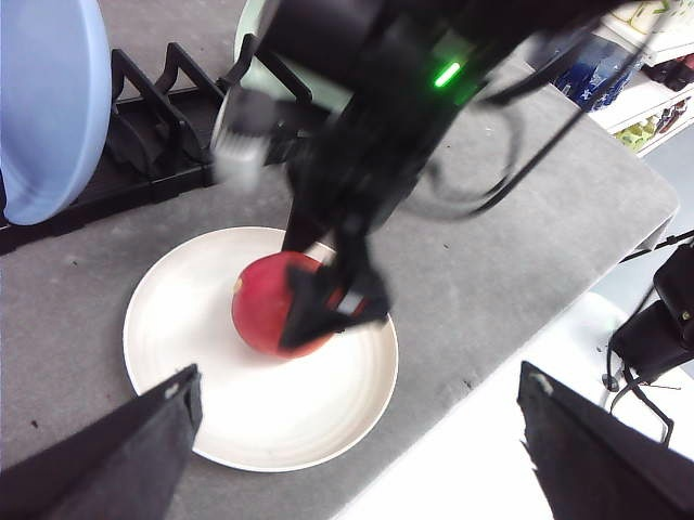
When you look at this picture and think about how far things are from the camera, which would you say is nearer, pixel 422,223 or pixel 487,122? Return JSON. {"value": "pixel 422,223"}
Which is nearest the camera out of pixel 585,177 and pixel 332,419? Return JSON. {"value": "pixel 332,419"}
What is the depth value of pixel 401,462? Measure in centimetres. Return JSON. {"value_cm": 37.3}
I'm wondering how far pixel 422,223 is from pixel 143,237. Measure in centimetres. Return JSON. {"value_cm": 28.4}
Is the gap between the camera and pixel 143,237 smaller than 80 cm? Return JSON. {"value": true}
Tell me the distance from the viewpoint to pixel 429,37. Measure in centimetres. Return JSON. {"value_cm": 22.6}
